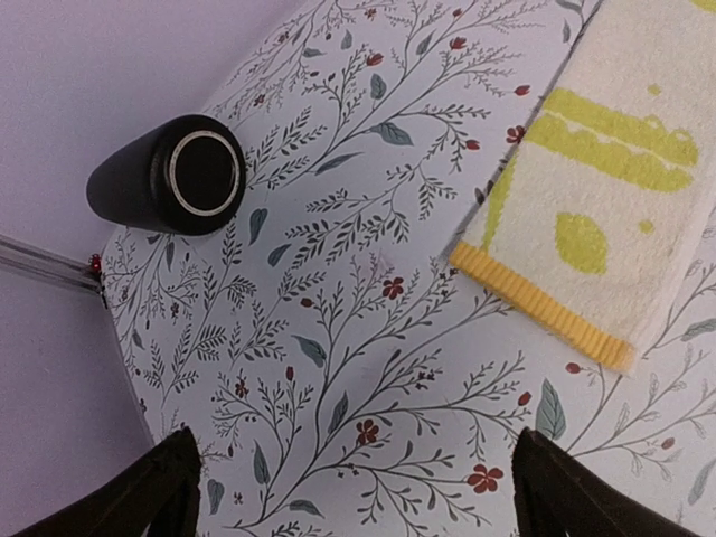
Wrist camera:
Give me the depth of the point at [299, 452]. (in centimeters)
23.2
Give me the depth of the point at [90, 53]. (in centimeters)
29.4
Give me the depth of the point at [347, 204]. (in centimeters)
26.8
Give me the depth of the point at [129, 376]. (in centimeters)
34.3
Give me the depth of the point at [555, 113]. (in centimeters)
21.1
Give me the depth of the point at [335, 474]. (in centimeters)
21.7
Give the depth of the point at [623, 303] relative to the camera. (in centimeters)
16.9
how far away is the point at [299, 452] from the point at [347, 204]
(in centimeters)
17.5
